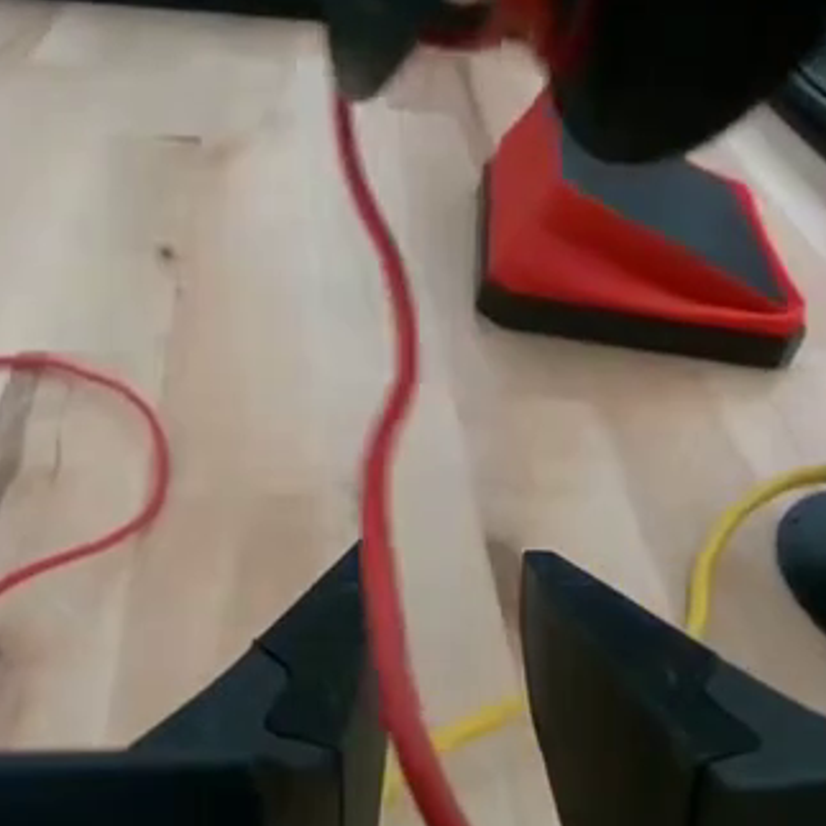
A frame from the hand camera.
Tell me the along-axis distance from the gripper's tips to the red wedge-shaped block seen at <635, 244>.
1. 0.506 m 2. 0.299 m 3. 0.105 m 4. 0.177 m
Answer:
4
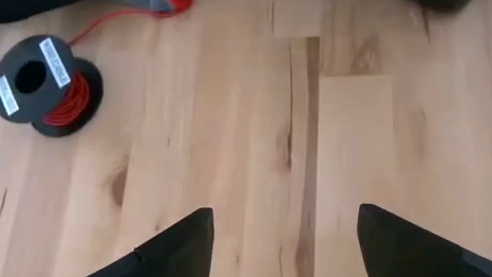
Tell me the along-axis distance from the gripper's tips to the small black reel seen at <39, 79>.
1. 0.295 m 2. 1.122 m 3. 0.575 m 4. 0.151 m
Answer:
4
